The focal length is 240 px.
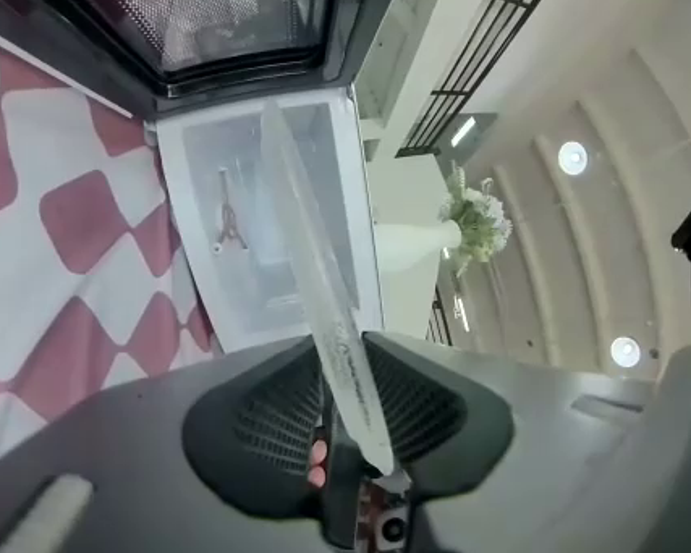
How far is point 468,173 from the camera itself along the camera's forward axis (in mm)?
4244

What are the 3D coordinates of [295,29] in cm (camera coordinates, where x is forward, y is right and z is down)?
(12.7, -4.1, -18.9)

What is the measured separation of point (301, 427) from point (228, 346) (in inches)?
10.72

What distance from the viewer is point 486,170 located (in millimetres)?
4169

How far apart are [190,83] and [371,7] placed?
17.3 centimetres

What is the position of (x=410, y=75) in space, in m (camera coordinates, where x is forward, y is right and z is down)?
(2.140, 0.765, -2.284)

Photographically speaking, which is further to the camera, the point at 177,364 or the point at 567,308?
the point at 567,308

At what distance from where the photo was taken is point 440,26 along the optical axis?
148.4 cm

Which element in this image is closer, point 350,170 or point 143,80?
point 143,80

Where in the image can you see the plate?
(319, 295)

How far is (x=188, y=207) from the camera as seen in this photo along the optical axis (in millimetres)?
246

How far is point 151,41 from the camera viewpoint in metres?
0.095

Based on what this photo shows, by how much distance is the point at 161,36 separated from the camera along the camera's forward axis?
0.095 meters

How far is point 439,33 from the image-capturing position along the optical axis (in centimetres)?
156.1

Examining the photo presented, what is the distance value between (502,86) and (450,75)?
881 mm

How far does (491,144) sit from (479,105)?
36.71 inches

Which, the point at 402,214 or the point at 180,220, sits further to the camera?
the point at 402,214

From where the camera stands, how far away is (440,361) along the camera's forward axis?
84 mm
